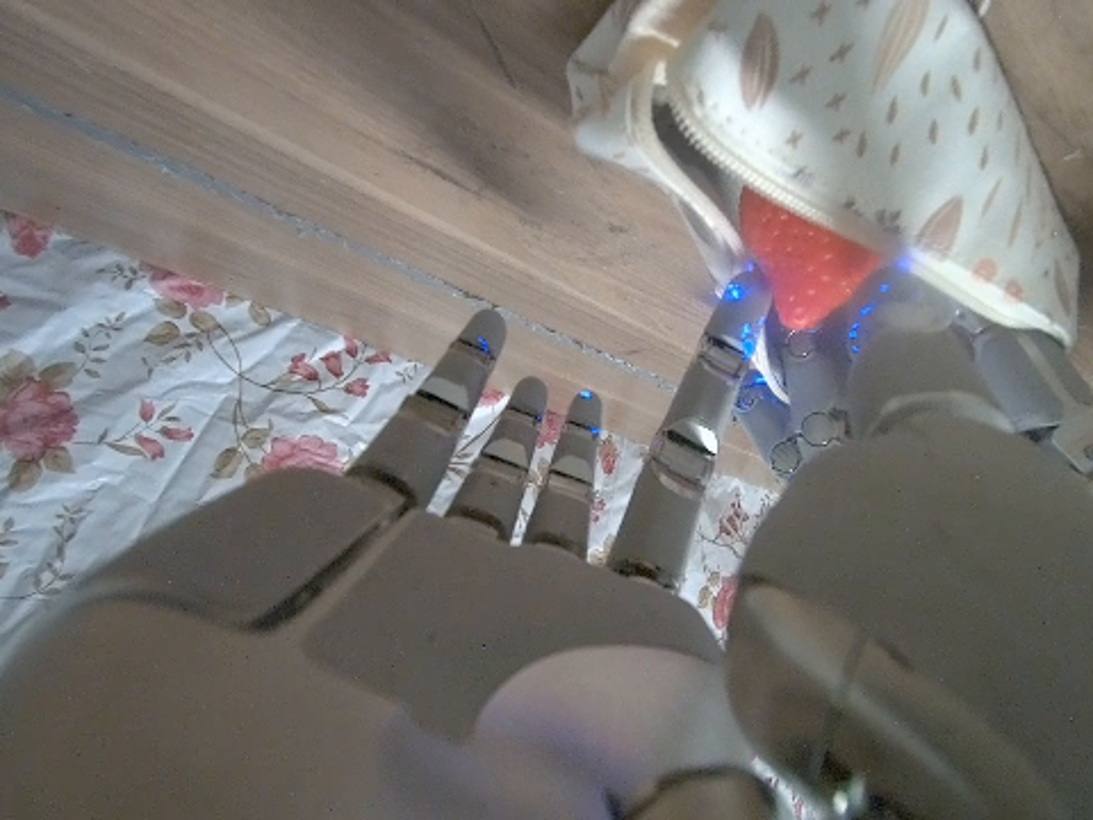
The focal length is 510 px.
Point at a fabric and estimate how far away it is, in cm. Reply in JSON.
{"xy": [820, 135], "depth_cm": 11.0}
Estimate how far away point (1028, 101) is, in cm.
11.8
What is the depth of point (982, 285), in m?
0.14
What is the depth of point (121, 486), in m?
0.44
